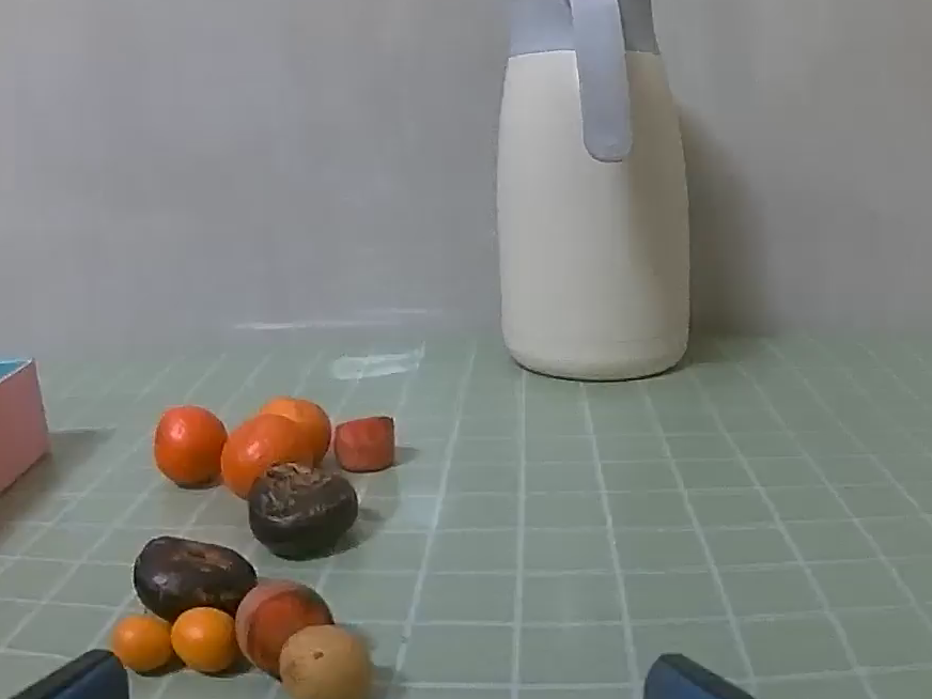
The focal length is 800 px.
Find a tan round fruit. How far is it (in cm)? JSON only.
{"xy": [325, 669], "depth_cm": 21.4}
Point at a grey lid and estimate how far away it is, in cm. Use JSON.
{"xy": [542, 17], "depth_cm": 42.5}
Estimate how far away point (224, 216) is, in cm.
63.4
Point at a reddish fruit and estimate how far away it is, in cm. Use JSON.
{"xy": [280, 614], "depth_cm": 23.2}
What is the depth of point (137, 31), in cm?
58.4
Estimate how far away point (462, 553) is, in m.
0.310
